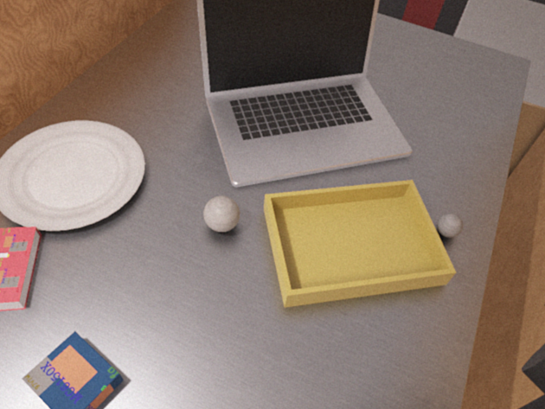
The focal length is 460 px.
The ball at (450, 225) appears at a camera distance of 0.732 m.
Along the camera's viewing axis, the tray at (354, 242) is 0.737 m out.
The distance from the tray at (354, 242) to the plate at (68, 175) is 0.491 m.
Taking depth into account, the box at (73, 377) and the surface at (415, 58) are 0.942 m apart.
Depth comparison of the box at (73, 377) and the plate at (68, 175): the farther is the plate.
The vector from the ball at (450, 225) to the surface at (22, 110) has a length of 0.821 m.
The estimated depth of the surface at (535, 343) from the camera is 0.755 m.
